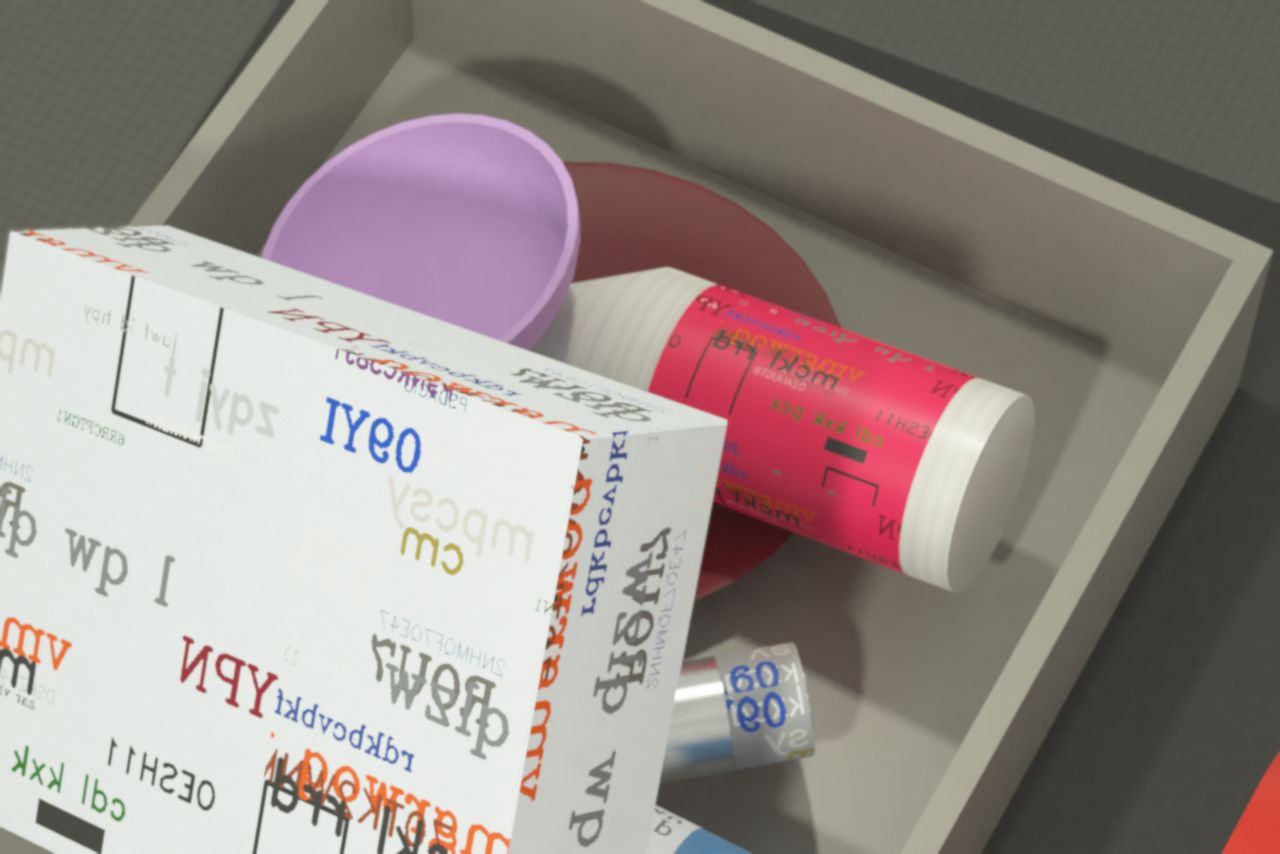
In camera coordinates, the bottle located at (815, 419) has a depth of 1120 millimetres.
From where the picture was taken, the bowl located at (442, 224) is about 1184 millimetres away.
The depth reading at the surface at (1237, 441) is 1213 millimetres.
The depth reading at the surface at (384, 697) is 969 millimetres.
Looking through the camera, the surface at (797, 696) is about 1106 millimetres away.
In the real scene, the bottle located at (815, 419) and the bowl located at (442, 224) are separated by 140 millimetres, point to point.
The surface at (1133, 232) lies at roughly 1172 millimetres from the camera.
